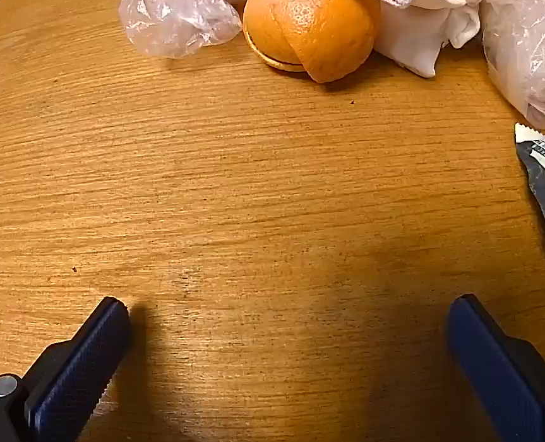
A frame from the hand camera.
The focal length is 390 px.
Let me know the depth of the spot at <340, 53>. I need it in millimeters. 151
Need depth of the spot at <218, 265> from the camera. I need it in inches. 5.0
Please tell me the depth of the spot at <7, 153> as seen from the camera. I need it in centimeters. 16.3
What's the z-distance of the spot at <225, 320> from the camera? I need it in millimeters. 117
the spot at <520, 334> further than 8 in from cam no
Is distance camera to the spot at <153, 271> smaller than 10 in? yes
